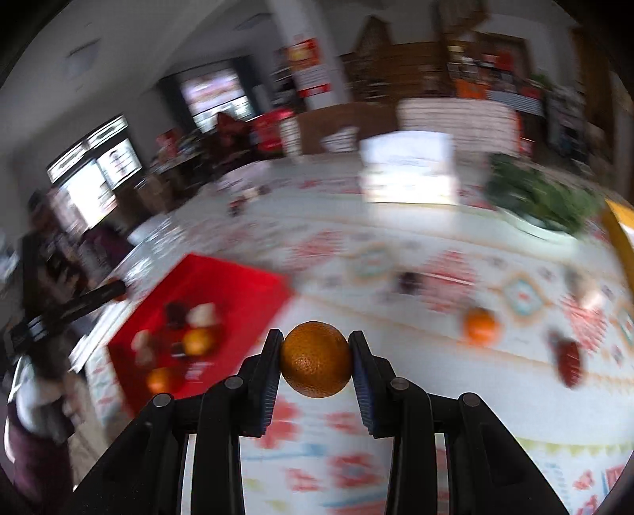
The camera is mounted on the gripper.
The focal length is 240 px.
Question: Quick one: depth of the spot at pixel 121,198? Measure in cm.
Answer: 360.3 cm

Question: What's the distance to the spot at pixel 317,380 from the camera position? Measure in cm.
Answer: 9.8 cm

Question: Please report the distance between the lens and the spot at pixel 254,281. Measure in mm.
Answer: 315 mm

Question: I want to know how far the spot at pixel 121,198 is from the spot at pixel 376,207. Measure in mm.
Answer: 5287 mm

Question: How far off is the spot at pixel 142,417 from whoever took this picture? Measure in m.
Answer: 0.052 m

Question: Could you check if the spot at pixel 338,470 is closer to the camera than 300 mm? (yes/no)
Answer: yes

